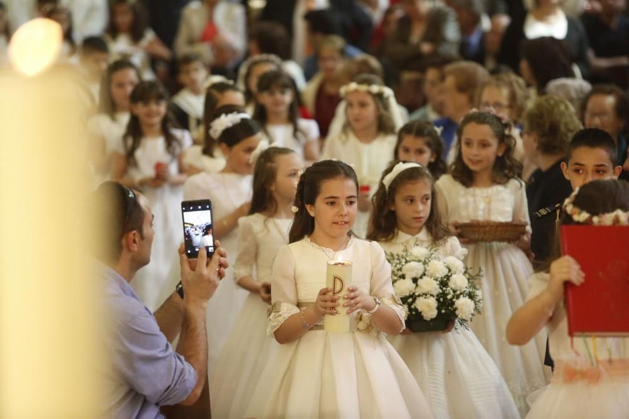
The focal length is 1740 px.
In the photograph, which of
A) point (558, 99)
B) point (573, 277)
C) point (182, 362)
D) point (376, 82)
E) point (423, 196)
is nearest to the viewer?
point (573, 277)

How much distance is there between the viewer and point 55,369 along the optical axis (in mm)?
3834

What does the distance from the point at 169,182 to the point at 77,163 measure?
10925mm

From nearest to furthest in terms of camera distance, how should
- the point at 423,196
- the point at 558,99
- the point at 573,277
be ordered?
the point at 573,277, the point at 423,196, the point at 558,99

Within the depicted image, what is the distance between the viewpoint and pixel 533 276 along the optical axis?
22.7 ft

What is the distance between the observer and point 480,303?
362 inches

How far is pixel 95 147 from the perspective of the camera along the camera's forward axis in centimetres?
1562

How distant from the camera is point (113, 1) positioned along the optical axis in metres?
21.8

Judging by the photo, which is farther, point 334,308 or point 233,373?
point 233,373

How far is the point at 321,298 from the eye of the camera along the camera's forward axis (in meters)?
7.17

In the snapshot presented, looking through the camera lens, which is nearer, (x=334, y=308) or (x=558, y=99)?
(x=334, y=308)

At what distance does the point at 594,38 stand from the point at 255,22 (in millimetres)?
5663

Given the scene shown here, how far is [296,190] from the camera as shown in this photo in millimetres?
8797

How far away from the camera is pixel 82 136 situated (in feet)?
15.0

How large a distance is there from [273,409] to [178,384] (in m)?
1.02

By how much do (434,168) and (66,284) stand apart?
8476 millimetres

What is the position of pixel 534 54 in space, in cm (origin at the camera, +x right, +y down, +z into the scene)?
(189, -133, 1500)

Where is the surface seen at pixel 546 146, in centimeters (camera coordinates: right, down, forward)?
(152, -41, 1141)

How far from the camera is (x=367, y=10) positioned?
23.0 metres

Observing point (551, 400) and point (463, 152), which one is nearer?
point (551, 400)

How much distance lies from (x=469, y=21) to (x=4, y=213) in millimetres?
16720

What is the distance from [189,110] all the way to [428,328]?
32.9 ft

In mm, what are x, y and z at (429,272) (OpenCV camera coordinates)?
(580, 318, 8820)
